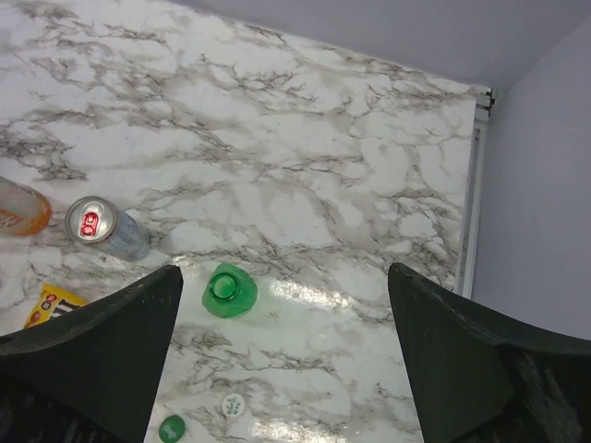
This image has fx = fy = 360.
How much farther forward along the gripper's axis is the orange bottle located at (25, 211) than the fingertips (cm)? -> 21.4 cm forward.
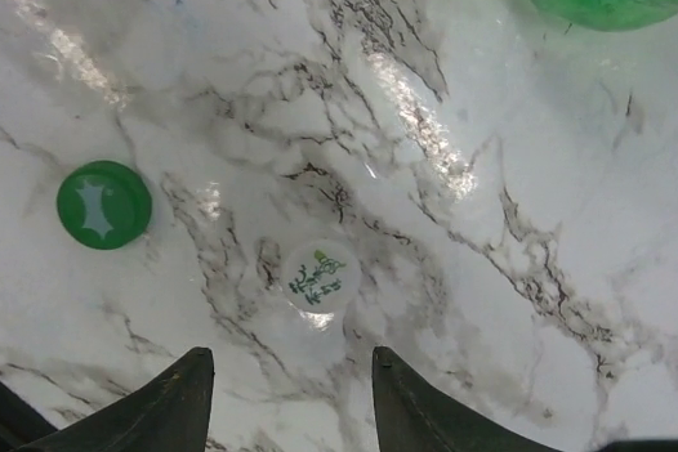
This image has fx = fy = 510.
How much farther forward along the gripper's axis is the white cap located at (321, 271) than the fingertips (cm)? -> 5.0 cm forward.
